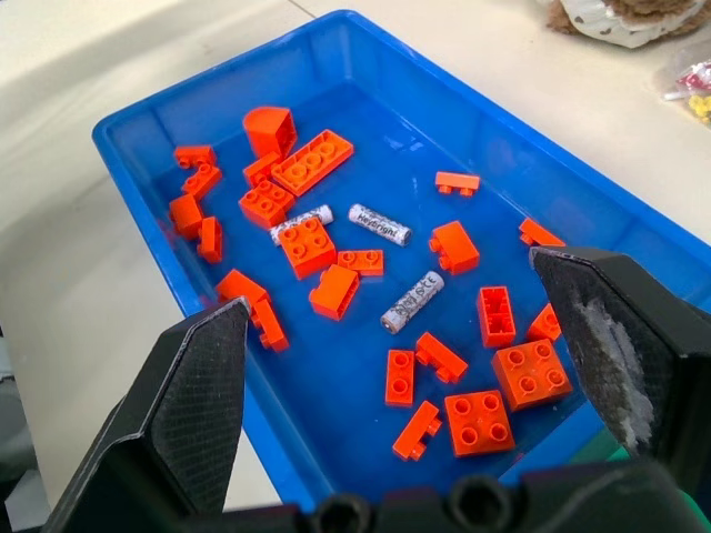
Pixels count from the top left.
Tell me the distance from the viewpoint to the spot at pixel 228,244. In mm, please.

294 millimeters

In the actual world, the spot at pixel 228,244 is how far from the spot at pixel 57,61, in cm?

33.0 centimeters

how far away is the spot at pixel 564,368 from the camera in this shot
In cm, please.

22.5 centimeters

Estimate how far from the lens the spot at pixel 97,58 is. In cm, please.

44.3 centimeters

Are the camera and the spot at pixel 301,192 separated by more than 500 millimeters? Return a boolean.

false

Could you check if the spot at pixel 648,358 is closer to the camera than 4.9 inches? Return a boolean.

true

